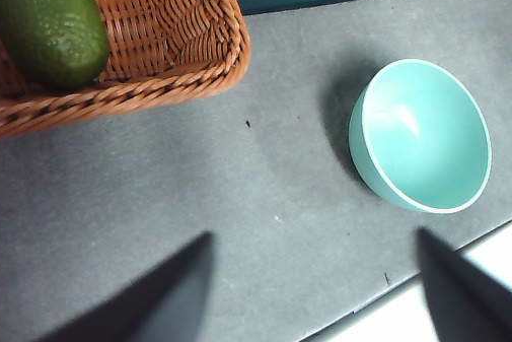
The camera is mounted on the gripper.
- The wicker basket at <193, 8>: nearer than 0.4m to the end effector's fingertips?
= yes
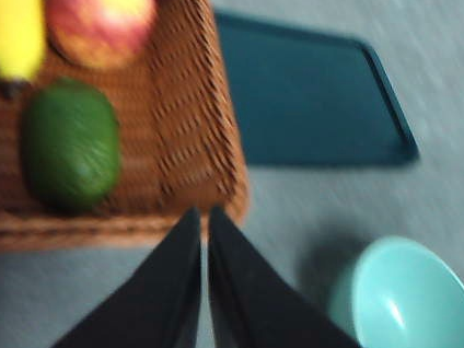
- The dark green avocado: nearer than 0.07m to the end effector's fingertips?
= no
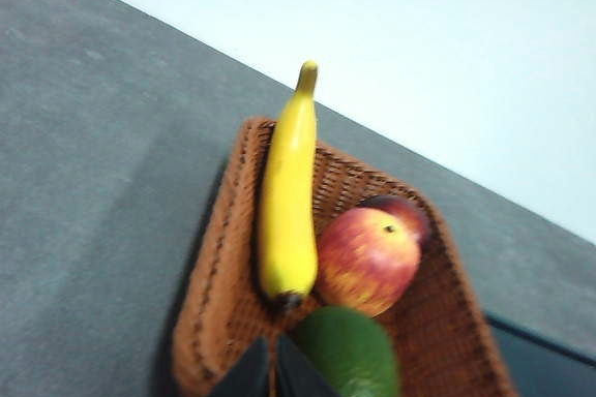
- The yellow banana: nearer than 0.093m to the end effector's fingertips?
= no
